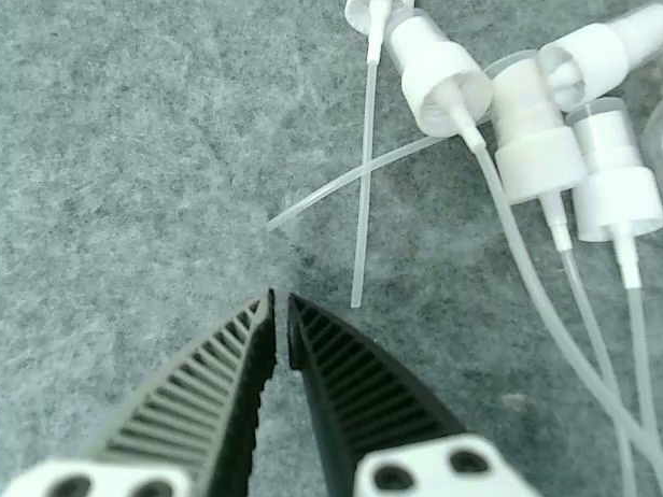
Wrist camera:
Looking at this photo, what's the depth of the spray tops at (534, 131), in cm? About 13.4 centimetres
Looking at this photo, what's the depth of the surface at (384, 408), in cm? About 9.1 centimetres
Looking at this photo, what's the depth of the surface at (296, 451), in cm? About 13.5 centimetres
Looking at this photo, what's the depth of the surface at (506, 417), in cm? About 13.4 centimetres
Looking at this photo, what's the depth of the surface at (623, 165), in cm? About 13.5 centimetres
